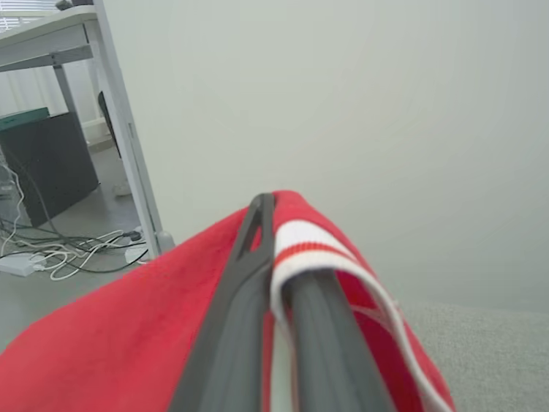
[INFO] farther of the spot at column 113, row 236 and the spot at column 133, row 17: spot at column 113, row 236
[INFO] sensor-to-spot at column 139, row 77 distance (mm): 700
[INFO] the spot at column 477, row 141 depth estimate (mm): 510
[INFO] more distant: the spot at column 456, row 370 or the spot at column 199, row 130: spot at column 199, row 130
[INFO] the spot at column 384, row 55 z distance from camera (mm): 511
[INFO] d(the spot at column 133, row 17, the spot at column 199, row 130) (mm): 241
